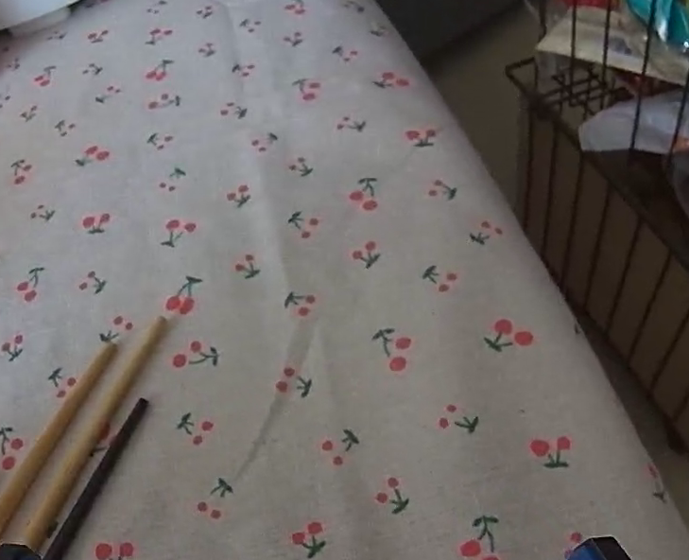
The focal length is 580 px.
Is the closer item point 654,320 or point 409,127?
point 409,127

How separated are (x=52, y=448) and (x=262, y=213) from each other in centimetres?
13.1

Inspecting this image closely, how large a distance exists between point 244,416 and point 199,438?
0.02m

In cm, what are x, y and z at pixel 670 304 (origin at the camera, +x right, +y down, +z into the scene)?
(21.2, 1.2, 42.1)

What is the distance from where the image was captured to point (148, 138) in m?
0.34

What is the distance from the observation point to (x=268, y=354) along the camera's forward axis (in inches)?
10.07

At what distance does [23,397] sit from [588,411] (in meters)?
0.21

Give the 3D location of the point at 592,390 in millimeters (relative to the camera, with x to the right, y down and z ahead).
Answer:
(88, 37, 234)

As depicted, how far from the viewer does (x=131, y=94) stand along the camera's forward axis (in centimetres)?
35.8

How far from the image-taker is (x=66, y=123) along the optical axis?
350 millimetres

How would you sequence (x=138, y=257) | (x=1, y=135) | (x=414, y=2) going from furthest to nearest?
1. (x=414, y=2)
2. (x=1, y=135)
3. (x=138, y=257)

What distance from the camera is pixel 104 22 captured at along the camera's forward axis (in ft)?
1.33

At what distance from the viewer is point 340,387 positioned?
0.801 ft

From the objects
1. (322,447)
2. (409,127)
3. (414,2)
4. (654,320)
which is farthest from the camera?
(414,2)

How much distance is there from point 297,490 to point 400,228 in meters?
0.12

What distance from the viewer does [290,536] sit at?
21.4 cm

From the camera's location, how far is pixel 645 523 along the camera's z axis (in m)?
0.20

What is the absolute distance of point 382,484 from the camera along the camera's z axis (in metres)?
0.22

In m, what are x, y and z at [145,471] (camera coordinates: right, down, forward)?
(-0.070, 0.067, 0.233)

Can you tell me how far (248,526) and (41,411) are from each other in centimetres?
9.8

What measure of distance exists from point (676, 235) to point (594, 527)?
253 millimetres

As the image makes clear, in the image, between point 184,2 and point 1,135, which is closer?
point 1,135

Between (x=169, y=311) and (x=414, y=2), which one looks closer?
(x=169, y=311)
